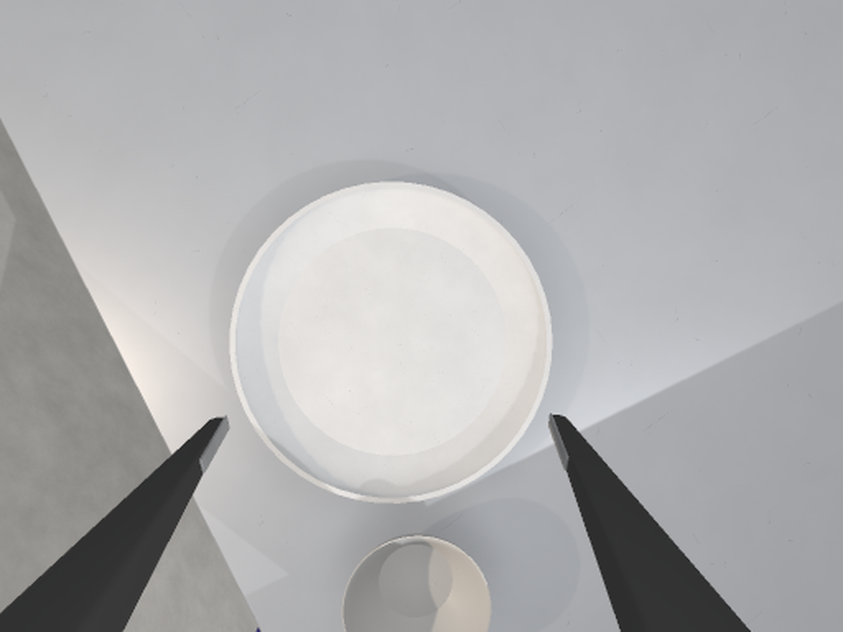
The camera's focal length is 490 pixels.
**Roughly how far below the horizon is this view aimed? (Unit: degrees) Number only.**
88

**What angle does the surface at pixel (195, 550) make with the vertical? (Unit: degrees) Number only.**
0

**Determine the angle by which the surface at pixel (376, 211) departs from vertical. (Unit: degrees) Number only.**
68

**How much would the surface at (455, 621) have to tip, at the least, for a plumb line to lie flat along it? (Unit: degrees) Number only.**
39

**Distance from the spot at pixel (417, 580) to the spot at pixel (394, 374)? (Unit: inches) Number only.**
7

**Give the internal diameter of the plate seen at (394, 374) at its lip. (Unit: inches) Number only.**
10

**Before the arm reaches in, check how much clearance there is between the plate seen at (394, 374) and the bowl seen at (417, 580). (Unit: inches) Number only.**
1

